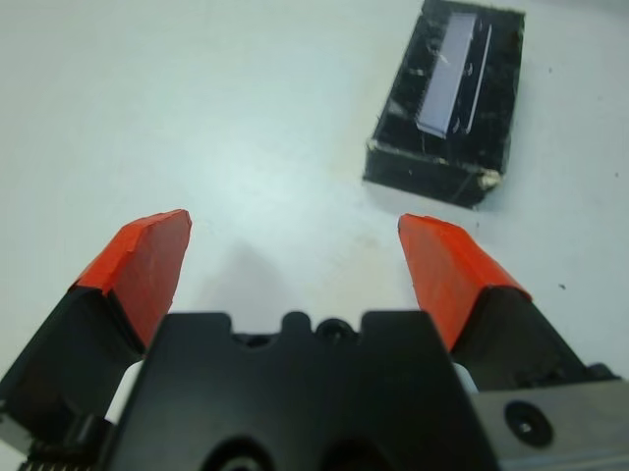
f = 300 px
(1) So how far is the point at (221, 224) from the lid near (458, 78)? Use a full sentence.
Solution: The 3D distance between the point at (221, 224) and the lid near (458, 78) comes to 5.9 inches.
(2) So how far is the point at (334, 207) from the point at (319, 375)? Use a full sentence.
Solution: The 3D distance between the point at (334, 207) and the point at (319, 375) comes to 4.9 inches.
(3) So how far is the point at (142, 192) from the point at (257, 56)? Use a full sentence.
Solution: The 3D distance between the point at (142, 192) and the point at (257, 56) comes to 5.7 inches.
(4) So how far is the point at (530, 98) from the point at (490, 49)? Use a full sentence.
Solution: The 3D distance between the point at (530, 98) and the point at (490, 49) comes to 1.8 inches.
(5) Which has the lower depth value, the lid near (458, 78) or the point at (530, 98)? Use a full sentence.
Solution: Between the lid near (458, 78) and the point at (530, 98), the one more in the foreground is the lid near (458, 78).
